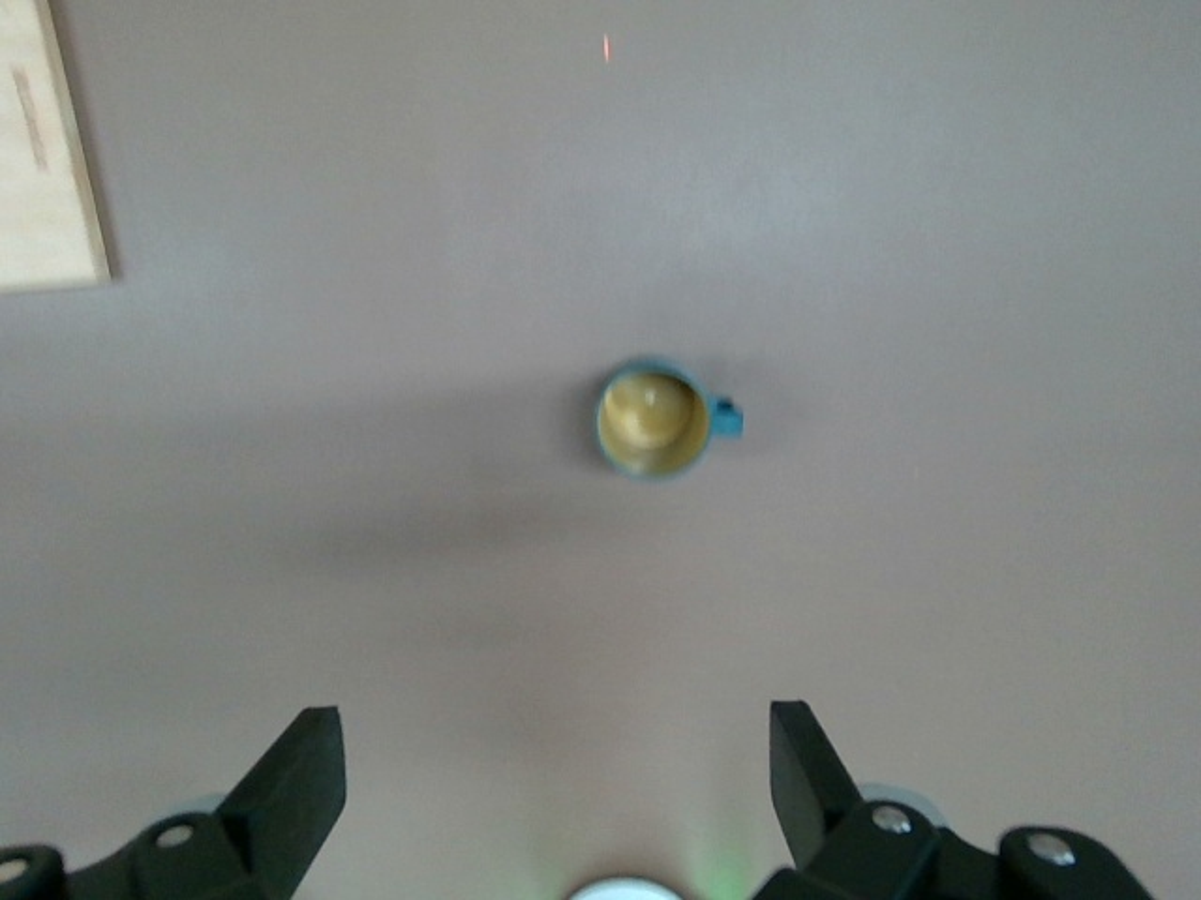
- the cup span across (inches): 3.7
